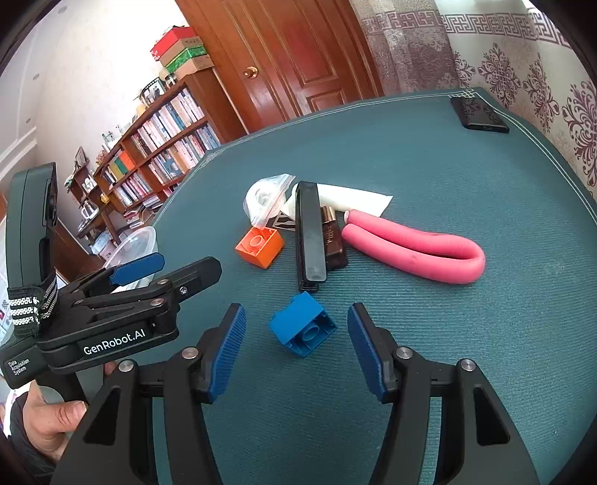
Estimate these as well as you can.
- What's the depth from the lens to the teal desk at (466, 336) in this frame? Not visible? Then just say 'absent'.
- Close to 4.0 in.
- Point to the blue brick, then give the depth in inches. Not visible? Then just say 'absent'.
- (301, 325), 4.9 in
